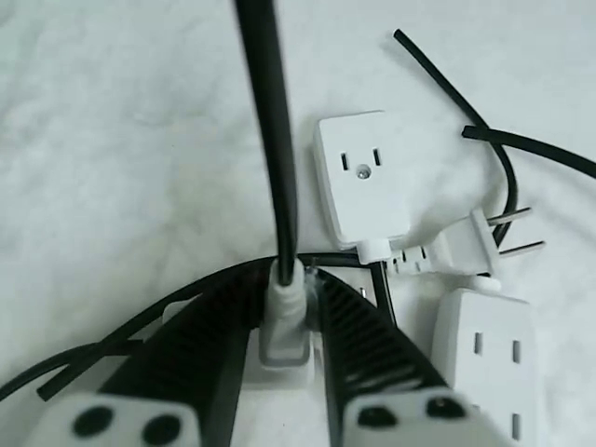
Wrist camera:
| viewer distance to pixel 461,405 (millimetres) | 79 |
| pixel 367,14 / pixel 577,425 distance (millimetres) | 194 |
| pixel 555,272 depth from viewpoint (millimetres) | 163 |
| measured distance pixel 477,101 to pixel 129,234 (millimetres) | 160 |
